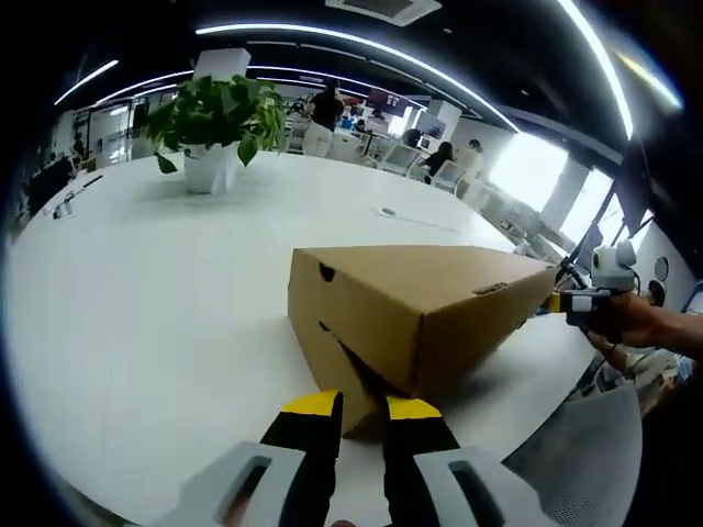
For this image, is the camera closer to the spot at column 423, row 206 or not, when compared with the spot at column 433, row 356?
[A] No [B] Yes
A

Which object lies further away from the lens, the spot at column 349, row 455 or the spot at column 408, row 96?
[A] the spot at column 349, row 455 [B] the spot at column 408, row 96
B

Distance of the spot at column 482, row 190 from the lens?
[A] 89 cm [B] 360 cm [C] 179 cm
B

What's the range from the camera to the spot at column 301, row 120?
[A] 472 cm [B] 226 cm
B

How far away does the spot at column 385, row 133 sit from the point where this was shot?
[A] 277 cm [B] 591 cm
A

